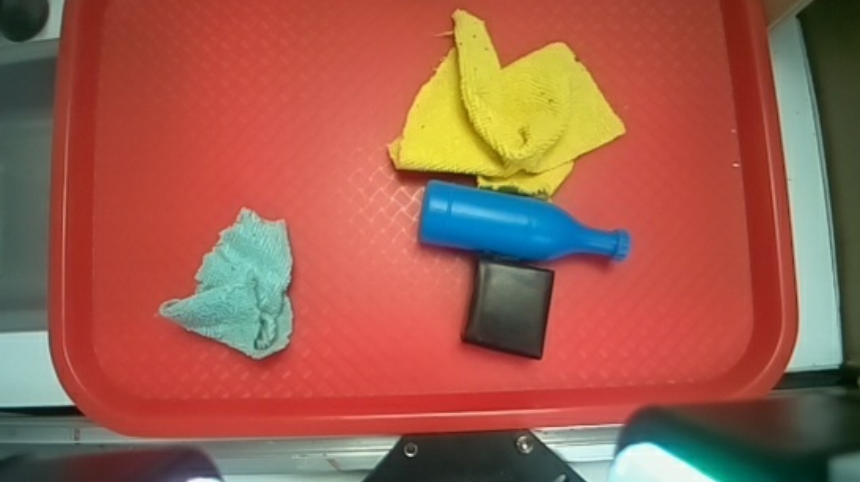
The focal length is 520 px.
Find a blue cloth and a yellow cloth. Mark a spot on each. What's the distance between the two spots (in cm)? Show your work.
Blue cloth: at (236, 286), depth ~ 25.5 cm
Yellow cloth: at (510, 113), depth ~ 27.2 cm
Gap across the image ~ 16.6 cm
Depth gap = 27.2 - 25.5 = 1.7 cm
Total distance = sqrt(gap across the image**2 + depth gap**2) = sqrt(16.6**2 + 1.7**2) = 16.7 cm
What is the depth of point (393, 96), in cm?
29.3
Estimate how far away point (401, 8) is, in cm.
29.7
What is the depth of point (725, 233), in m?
0.294
